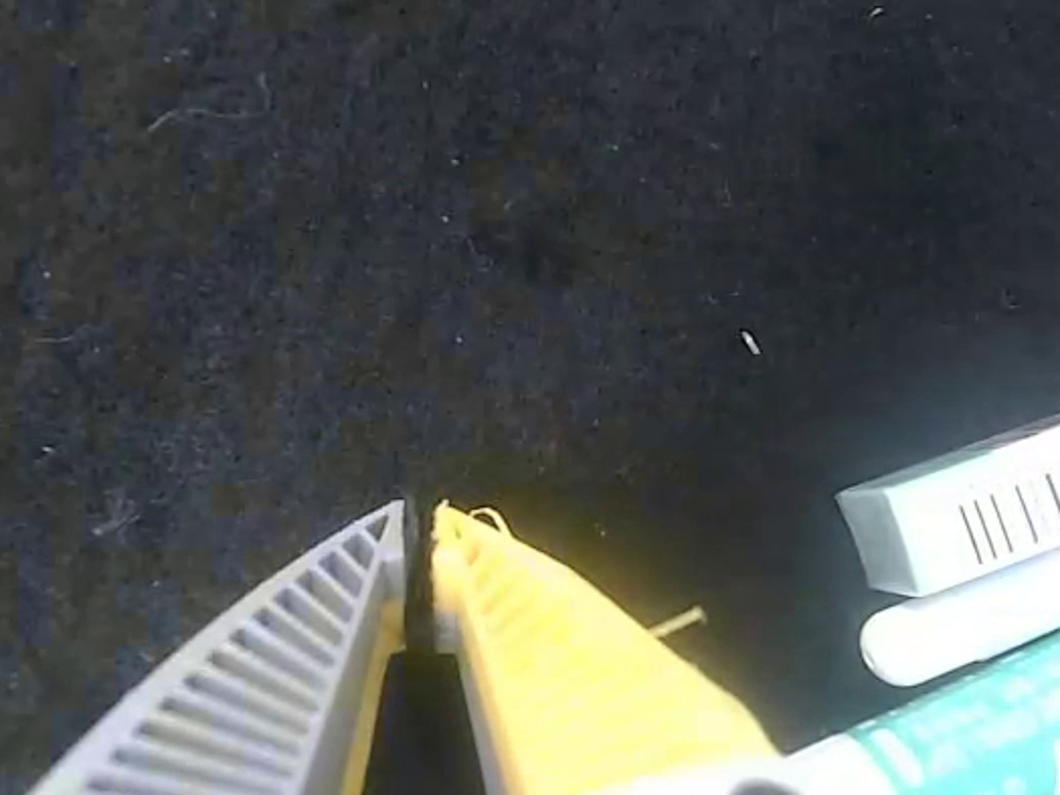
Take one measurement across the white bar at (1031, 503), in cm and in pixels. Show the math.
True span: about 1.9 cm
Opposite edges: (1007, 433), (1047, 548)
Span in the image = sqrt((1047 - 1007)^2 + (548 - 433)^2) = 122 px
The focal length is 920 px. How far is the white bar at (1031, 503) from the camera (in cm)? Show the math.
Distance from the camera = focal length * true span / span in the image = 920 * 1.9 / 122 = 14.3 cm
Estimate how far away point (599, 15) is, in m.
0.163
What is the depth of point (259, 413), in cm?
15.2
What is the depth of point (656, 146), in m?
0.160
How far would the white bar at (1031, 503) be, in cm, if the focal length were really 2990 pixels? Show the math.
Distance from the camera = focal length * true span / span in the image = 2990 * 1.9 / 122 = 46.6 cm
